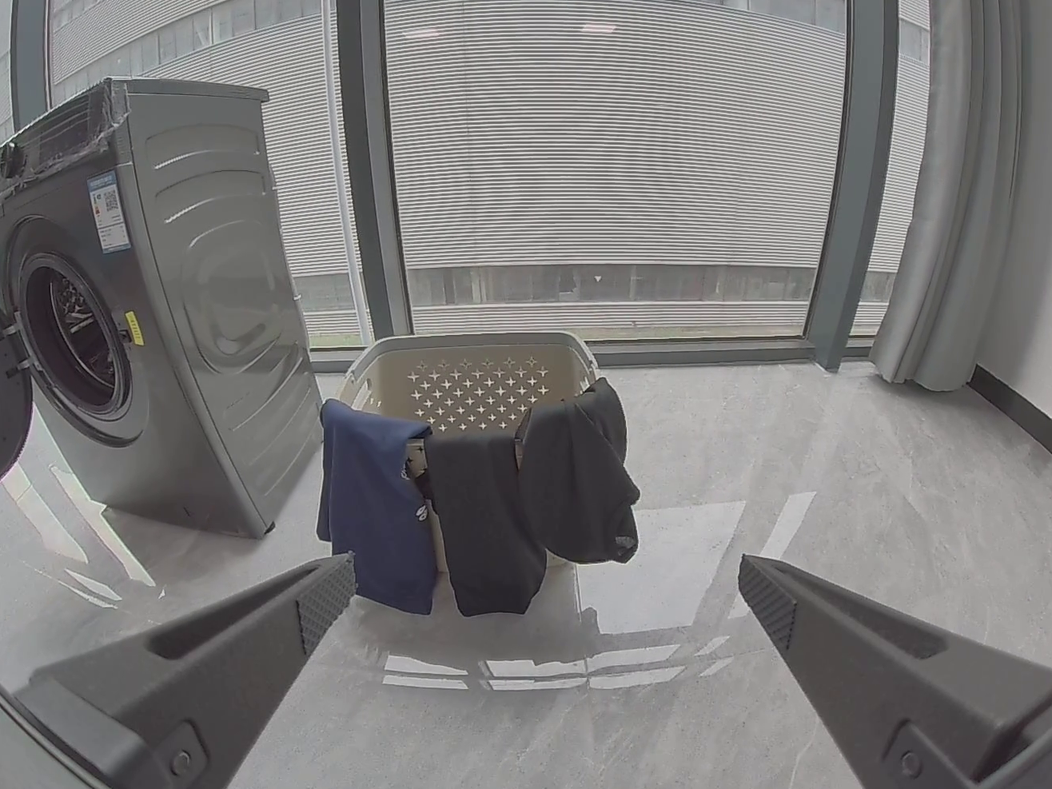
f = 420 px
width of the black garment at (537, 492), in mm? Answer in JSON.
Answer: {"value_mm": 137}
Depth to the blue garment at (373, 508), please. Give it in mm. Answer in JSON.
Answer: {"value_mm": 505}
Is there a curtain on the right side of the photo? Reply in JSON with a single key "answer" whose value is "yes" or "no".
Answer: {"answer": "yes"}
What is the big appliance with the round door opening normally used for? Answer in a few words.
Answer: Washing clothes
Which of the two, the beige laundry basket at (471, 384) or the grey washing machine at (153, 282), is further from the camera? Answer in JSON.
Answer: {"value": "beige laundry basket"}
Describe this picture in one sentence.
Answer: Dark clothes hang over the edge of a beige basket on a shiny grey floor, with a front-loading machine to the left, large windows behind and gripper jaws in the foreground.
